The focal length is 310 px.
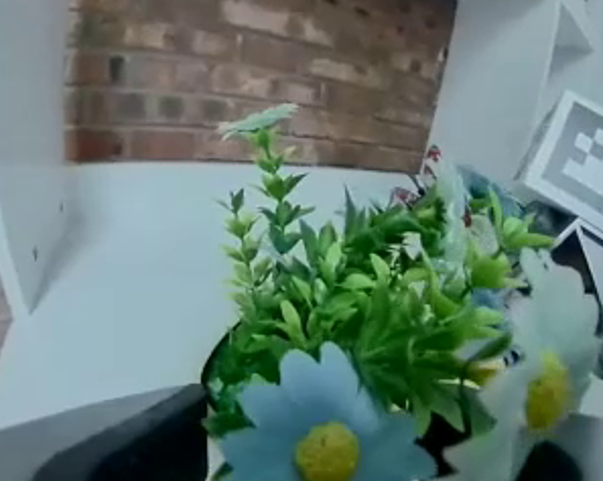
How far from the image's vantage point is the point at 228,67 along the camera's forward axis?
0.479 metres

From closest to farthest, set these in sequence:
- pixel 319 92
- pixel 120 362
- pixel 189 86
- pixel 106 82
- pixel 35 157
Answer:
pixel 120 362, pixel 35 157, pixel 106 82, pixel 189 86, pixel 319 92

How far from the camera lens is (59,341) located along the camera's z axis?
0.202m

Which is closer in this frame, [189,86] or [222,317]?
[222,317]

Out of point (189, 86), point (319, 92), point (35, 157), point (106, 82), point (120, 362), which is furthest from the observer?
point (319, 92)

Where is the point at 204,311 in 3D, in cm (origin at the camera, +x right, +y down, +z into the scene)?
(-9.2, 6.7, 27.9)

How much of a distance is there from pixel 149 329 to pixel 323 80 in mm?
540

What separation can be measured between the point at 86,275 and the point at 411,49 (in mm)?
758

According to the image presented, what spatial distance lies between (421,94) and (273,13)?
16.41 inches

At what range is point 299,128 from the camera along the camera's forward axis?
23.26 inches

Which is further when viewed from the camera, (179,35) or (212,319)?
(179,35)

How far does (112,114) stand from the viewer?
42.7 centimetres

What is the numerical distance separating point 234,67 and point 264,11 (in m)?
0.116

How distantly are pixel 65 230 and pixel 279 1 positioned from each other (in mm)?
505

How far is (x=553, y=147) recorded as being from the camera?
0.122 m

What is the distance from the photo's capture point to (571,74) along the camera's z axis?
0.531 metres

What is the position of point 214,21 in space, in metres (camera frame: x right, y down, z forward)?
(-0.145, -0.361, 0.433)

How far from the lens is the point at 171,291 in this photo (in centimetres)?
29.5

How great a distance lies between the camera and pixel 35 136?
0.245m

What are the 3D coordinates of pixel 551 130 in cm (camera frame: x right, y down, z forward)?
(12.5, -5.5, 12.3)

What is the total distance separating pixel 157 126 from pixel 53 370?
1.347 feet

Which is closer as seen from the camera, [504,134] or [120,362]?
[120,362]

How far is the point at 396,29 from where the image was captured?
1.914 ft
